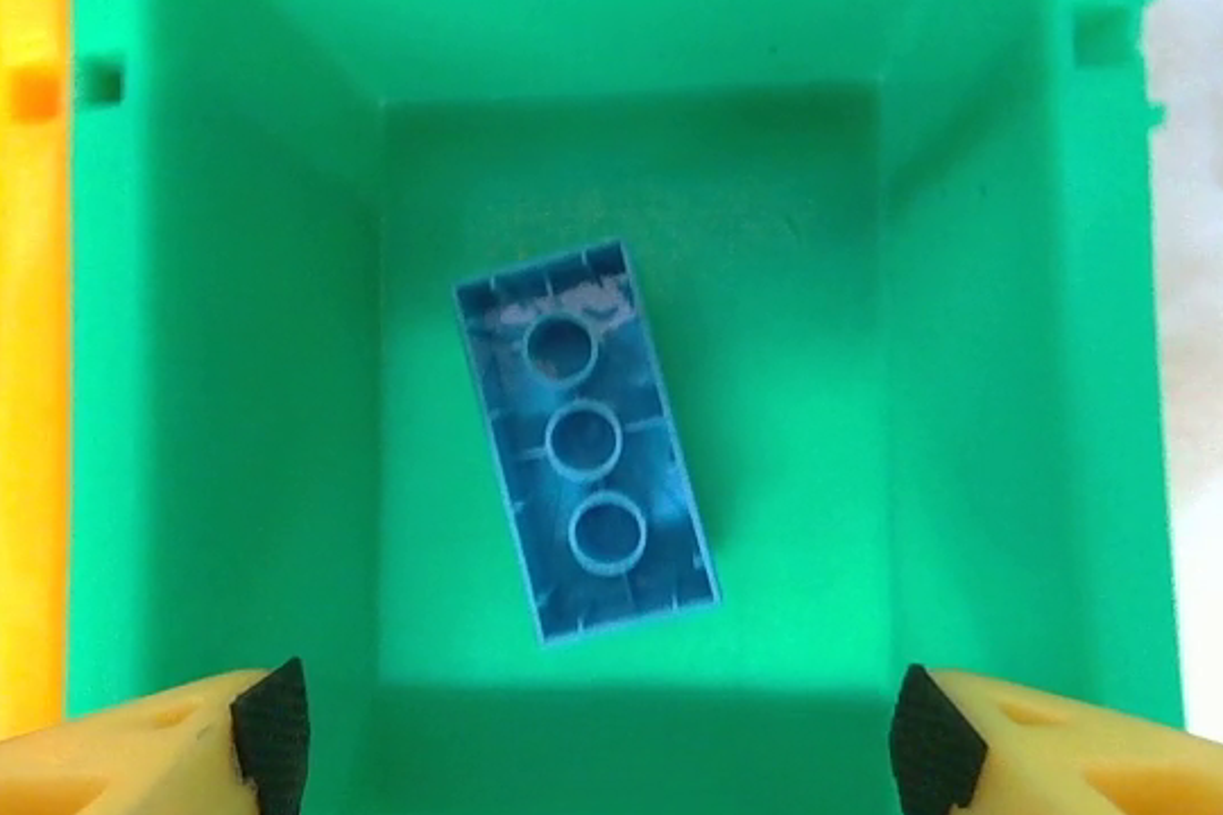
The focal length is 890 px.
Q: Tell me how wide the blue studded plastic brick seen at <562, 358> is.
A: 3.0 centimeters
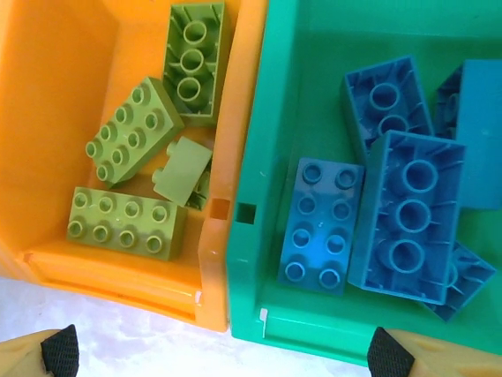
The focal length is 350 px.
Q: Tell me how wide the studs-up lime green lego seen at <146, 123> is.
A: 3.1 centimeters
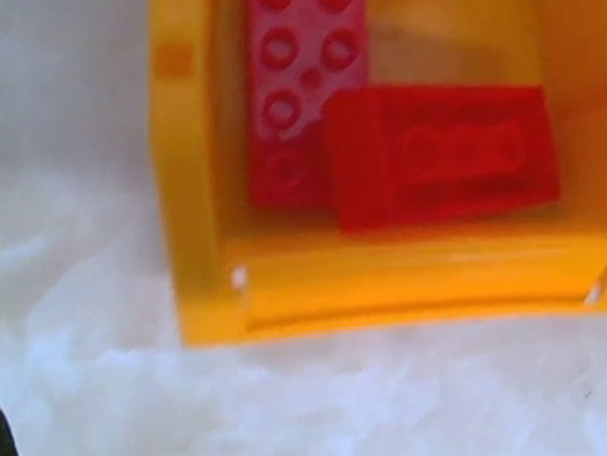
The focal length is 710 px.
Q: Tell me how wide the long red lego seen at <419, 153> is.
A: 3.4 centimeters
